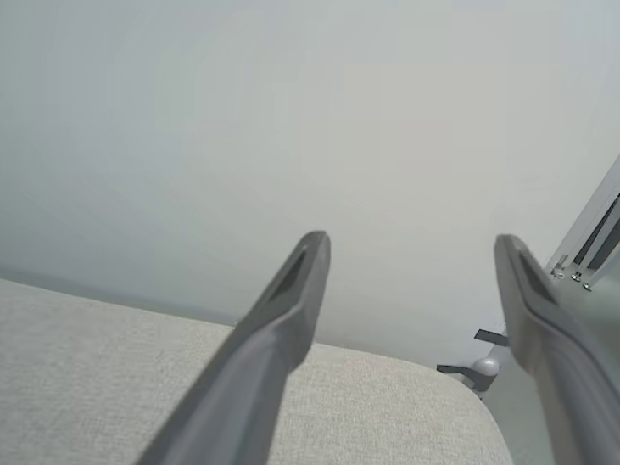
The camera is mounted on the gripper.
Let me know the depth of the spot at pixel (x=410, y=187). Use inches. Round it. 18 inches.
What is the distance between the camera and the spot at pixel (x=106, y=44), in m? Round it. 0.45 metres.
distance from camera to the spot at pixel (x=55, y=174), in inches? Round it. 21 inches.
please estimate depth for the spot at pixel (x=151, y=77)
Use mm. 457 millimetres.
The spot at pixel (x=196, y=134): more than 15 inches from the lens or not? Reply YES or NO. YES.
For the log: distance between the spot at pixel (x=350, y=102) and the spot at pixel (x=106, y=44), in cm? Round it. 25 centimetres.
